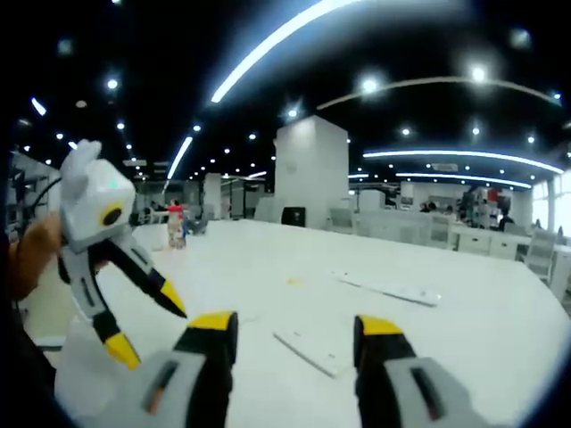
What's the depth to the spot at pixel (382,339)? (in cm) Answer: 7.0
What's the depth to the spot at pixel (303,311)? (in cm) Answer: 28.0
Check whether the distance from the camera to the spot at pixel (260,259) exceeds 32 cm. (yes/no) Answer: yes
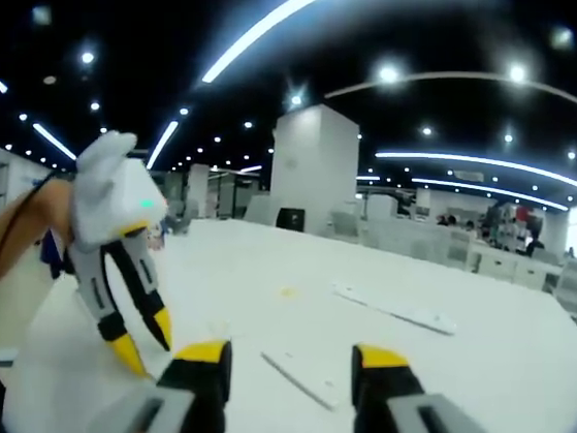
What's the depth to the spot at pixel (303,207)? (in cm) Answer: 292.9
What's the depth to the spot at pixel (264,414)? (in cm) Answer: 12.3
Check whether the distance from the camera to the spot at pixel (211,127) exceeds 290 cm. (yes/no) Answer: yes
